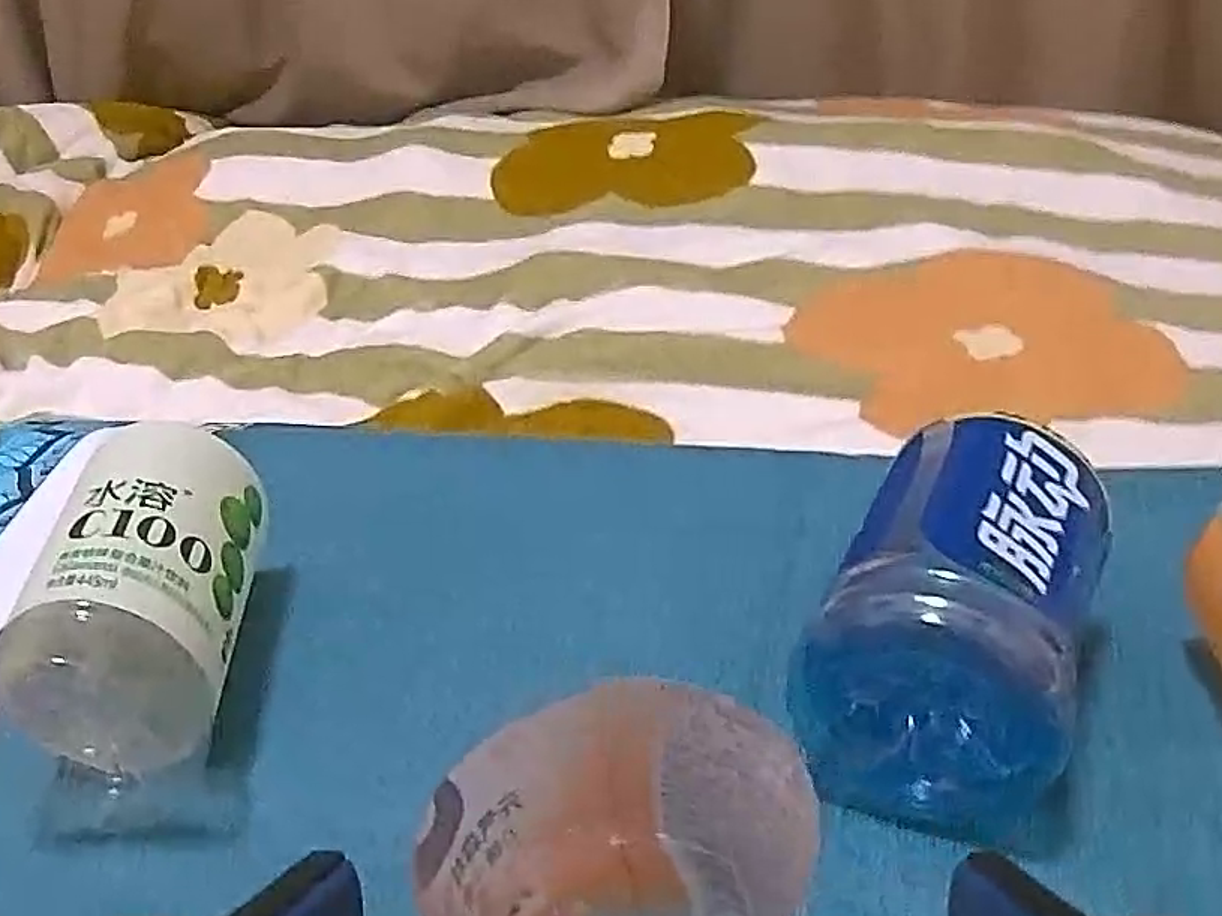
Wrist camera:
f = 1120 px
Pushing the blue cloth at pixel x=570, y=568 to the blue cup moves it, in depth from the camera, closer
In this photo, the way the blue cloth at pixel x=570, y=568 must go, left or right, to reach the blue cup is right.
